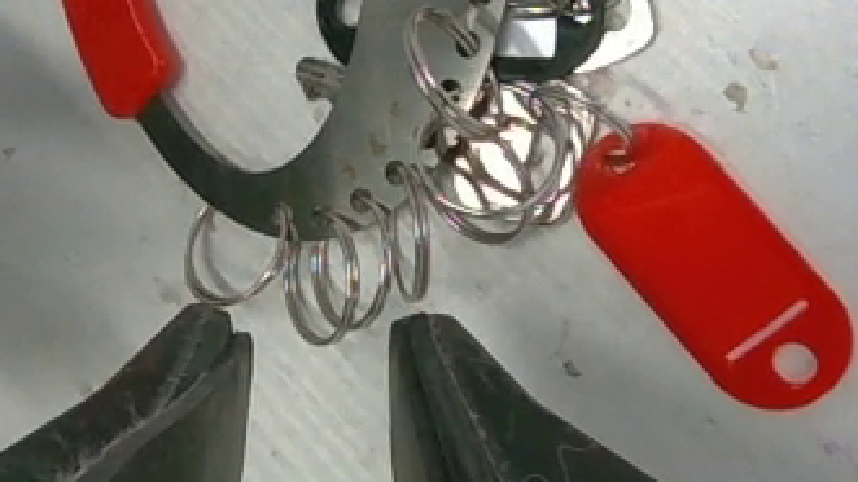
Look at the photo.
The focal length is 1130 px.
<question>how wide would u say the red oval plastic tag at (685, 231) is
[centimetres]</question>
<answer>2.1 cm</answer>
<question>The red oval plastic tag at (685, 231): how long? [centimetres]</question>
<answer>4.9 cm</answer>
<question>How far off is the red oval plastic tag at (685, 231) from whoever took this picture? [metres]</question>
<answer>0.168 m</answer>
